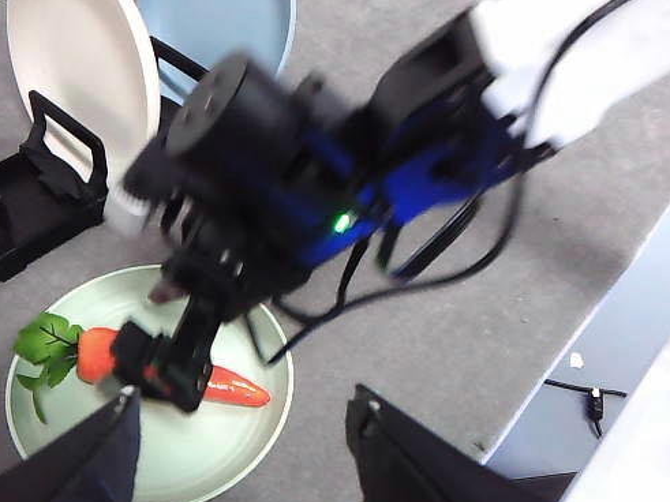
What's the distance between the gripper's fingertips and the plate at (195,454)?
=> 0.309 m.
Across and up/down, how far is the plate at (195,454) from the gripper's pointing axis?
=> 0.034 m left, 0.189 m down.
